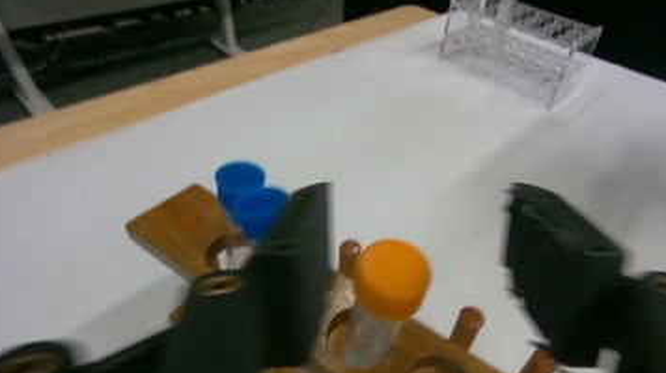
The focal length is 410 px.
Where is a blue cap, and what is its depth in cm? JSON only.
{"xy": [260, 206], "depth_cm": 12.7}
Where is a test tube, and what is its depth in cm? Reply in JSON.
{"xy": [392, 267], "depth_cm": 11.2}
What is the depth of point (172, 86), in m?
0.441
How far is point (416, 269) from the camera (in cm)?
11.2
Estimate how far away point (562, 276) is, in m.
0.076
